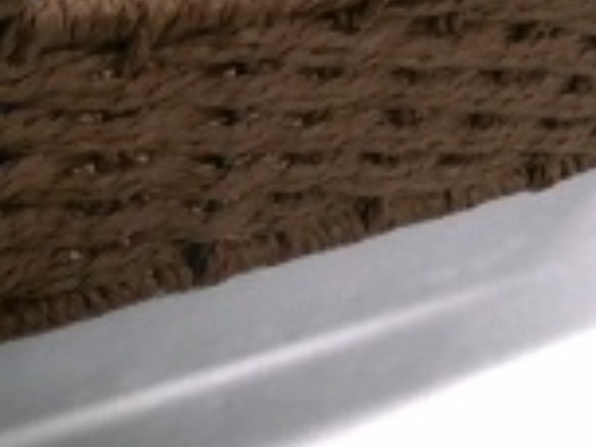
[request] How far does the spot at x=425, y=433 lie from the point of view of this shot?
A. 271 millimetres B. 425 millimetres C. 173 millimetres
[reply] C
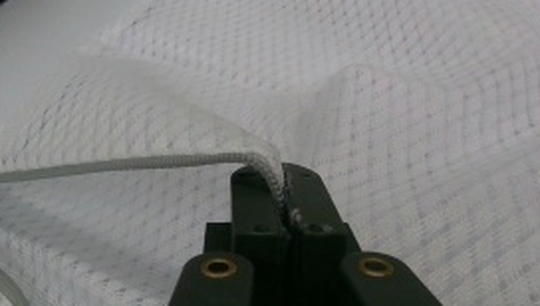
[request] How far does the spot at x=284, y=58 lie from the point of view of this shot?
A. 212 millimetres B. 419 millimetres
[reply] A
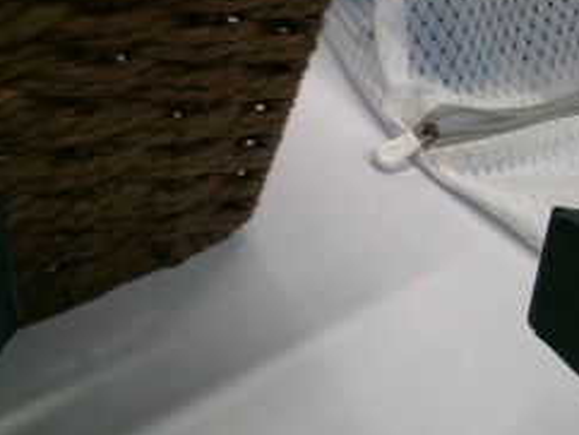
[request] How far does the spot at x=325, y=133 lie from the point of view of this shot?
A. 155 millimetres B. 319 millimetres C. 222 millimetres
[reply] C
